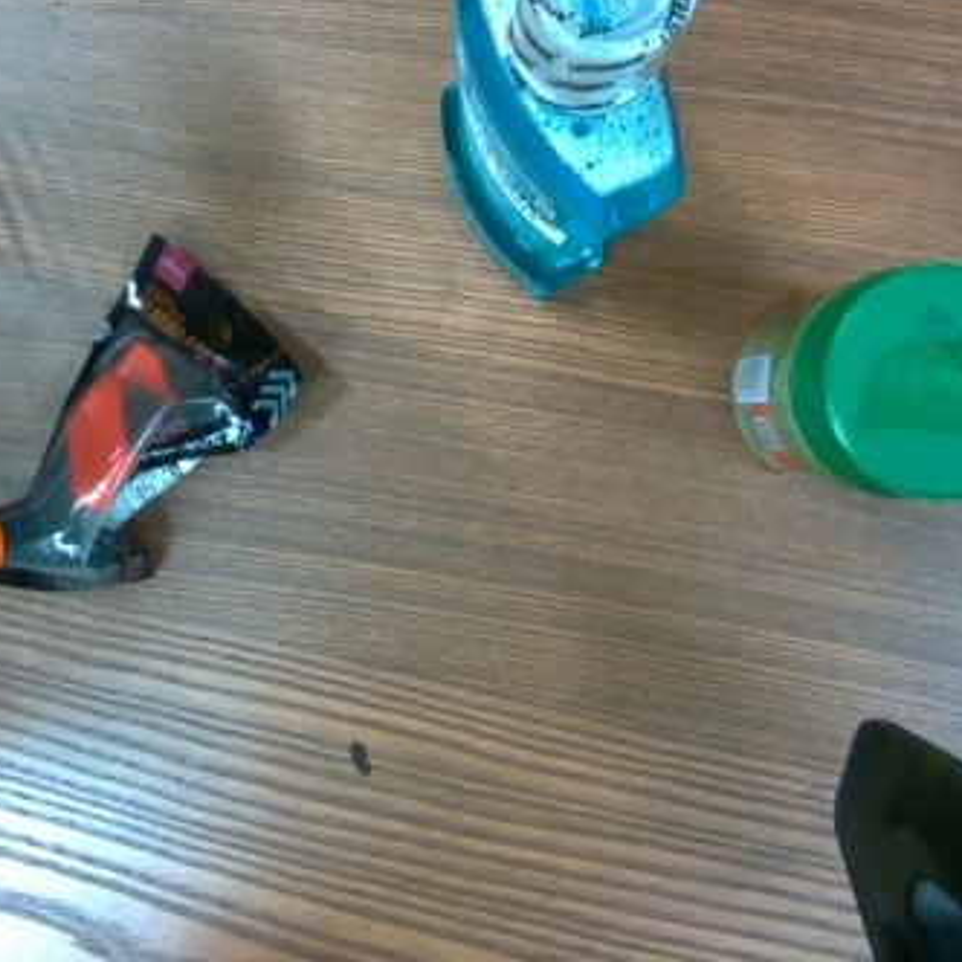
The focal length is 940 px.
Suppose a fan blew on the green-lidded jar from the side that faces away from the centre of the picture. Which way would it get pushed, left or right?

left

Pulling the green-lidded jar to centre it in the picture: is the leading edge its right or left side?

left

